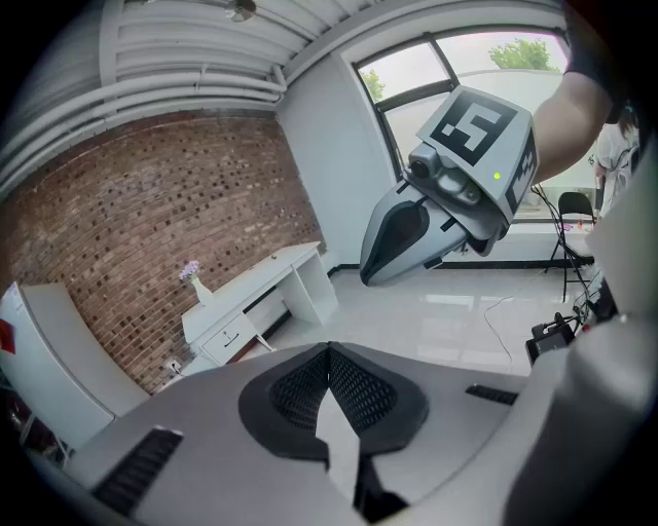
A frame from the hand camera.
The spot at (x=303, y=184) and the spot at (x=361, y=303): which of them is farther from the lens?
the spot at (x=303, y=184)
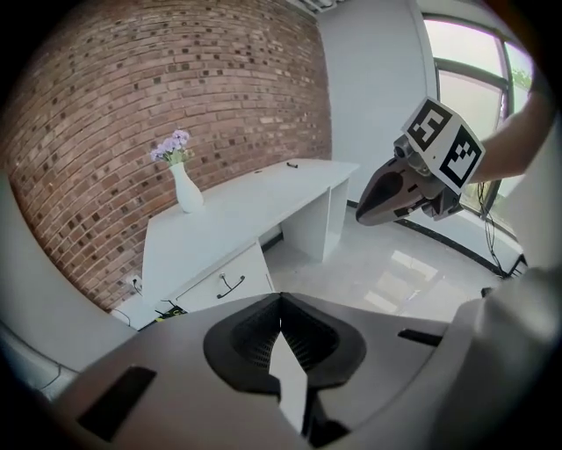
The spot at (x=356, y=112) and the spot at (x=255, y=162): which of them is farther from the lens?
the spot at (x=356, y=112)
